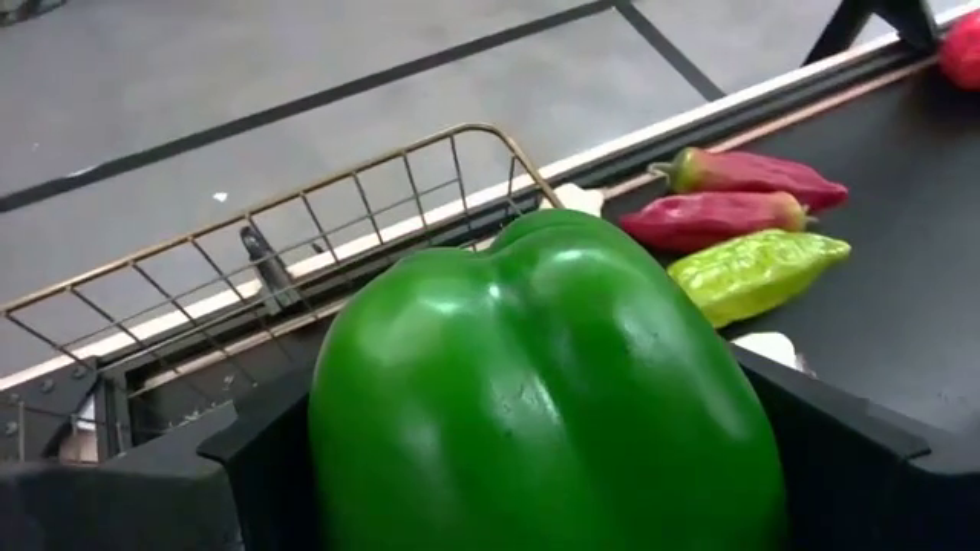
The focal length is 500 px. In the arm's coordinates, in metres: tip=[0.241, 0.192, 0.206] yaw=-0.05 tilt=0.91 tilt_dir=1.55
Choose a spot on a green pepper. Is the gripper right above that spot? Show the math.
Green pepper: pixel (544, 389)
Spot straight below the gripper: (539, 366)
Offset right in the picture: about -0.002 m
Offset up in the picture: about -0.020 m
Picture right, in the arm's axes = (cos(yaw), sin(yaw)) = (cos(-0.05), sin(-0.05)) = (0.999, -0.050)
Picture up, in the arm's axes = (-sin(yaw), cos(yaw)) = (0.050, 0.999)
Move = offset right * picture right + offset up * picture up = -0.002 * (0.999, -0.050) + (-0.020) * (0.050, 0.999) = (-0.003, -0.020) m
Goal = tip + move = (0.241, 0.192) + (-0.003, -0.020) = (0.238, 0.172) m
Distance to move = sqrt((-0.003)^2 + (-0.020)^2) = 0.02022 m
Lined up (within 0.02 m)? 0.02022 >= 0.02, so no
